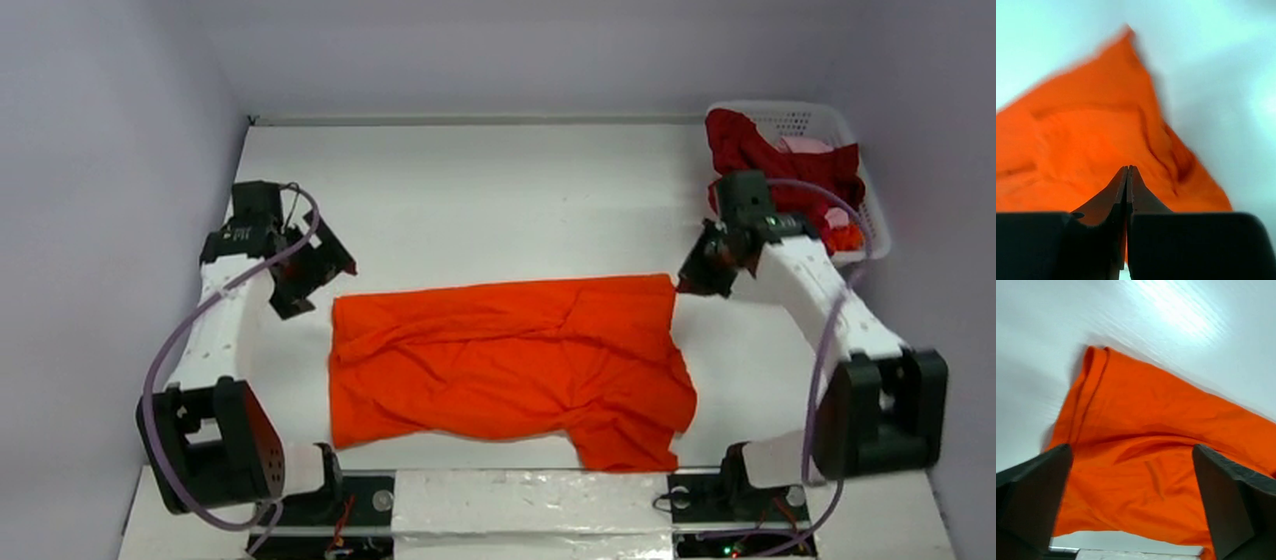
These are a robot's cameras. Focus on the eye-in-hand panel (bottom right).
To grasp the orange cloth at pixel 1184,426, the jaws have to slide right.
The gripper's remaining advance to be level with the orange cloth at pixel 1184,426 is 10.4 centimeters.
